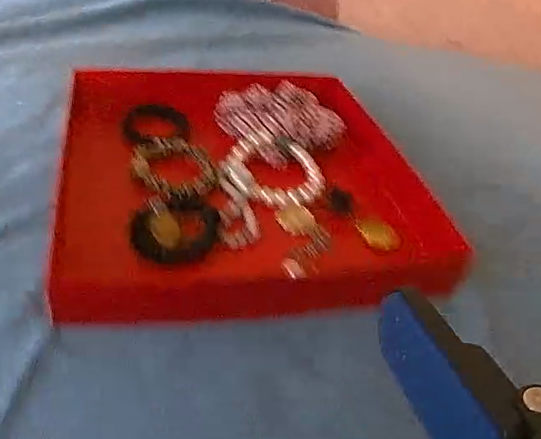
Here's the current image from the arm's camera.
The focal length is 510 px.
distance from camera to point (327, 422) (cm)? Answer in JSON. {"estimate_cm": 23.1}
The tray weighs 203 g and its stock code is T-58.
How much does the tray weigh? The tray weighs 203 g.
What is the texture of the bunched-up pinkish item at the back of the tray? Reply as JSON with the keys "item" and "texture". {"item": "bunched-up pinkish item", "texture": "ruffled"}
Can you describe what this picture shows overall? A shallow red tray sits on a blue surface, holding a mix of bracelets, hair ties and other small accessories. Part of a blue and black gripper reaches in at the lower right. The picture is somewhat blurry.
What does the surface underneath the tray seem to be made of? It seems to be made of fabric.
